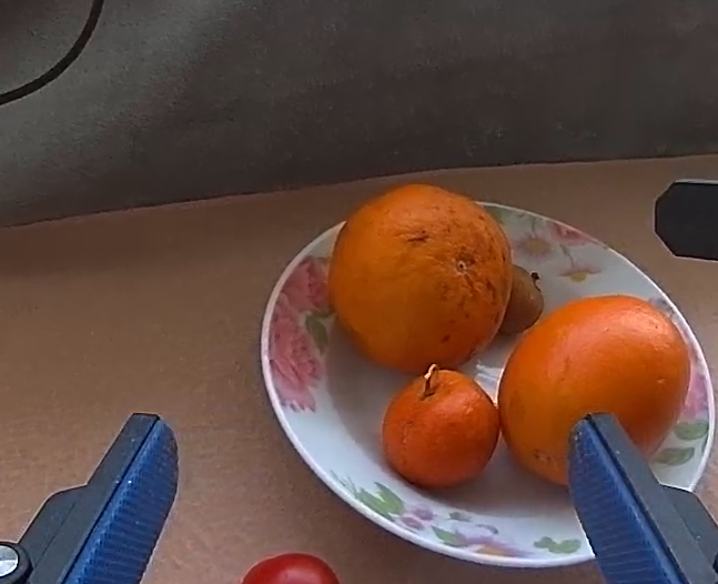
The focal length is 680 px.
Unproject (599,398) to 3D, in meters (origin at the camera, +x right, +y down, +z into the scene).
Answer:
(0.077, 0.035, 0.209)

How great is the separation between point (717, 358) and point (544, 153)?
152 millimetres

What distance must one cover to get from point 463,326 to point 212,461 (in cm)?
10.3

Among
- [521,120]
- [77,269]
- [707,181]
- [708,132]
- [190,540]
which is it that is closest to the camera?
[707,181]

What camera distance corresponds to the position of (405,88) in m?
0.303

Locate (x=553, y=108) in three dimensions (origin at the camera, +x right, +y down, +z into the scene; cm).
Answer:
(10.6, -9.9, 35.1)

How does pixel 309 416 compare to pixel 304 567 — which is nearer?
pixel 304 567

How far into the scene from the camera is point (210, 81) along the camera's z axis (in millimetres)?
261

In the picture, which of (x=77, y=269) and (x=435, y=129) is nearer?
(x=77, y=269)

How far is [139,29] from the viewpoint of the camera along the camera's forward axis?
0.246 meters

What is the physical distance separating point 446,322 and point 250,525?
99mm

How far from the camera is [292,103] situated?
0.927 ft

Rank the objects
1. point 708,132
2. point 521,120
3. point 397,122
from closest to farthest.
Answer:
point 397,122, point 521,120, point 708,132

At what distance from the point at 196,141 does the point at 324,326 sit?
95 mm

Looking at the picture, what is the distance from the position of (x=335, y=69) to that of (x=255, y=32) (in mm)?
41

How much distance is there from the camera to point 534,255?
31.3 cm

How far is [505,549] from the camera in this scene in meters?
0.198

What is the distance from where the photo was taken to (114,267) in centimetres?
29.7

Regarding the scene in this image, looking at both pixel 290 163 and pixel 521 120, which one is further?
pixel 521 120

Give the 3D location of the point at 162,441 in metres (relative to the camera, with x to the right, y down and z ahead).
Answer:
(-0.034, 0.026, 0.113)

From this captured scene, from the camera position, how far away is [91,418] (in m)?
0.242

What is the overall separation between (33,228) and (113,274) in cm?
5.2

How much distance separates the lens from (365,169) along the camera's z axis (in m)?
0.334
